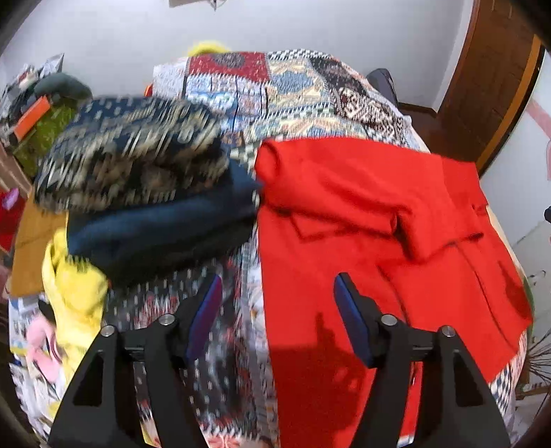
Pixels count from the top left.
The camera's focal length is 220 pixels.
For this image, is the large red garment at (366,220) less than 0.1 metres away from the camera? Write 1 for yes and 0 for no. 0
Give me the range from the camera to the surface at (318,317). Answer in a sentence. The camera is separated from the surface at (318,317) by 0.199 metres.
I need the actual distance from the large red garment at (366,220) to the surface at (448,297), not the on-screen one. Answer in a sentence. A straight line from the large red garment at (366,220) to the surface at (448,297) would be 0.154 metres long.
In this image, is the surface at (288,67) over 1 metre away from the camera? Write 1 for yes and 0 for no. 0
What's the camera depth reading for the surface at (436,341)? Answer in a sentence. From the viewpoint of this photo, the surface at (436,341) is 0.058 metres away.
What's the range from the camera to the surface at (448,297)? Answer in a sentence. The distance between the lens and the surface at (448,297) is 0.199 metres.
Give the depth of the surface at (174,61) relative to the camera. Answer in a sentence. The surface at (174,61) appears at a camera distance of 0.451 metres.
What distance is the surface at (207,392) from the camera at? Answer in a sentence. The photo places the surface at (207,392) at a depth of 0.192 metres.
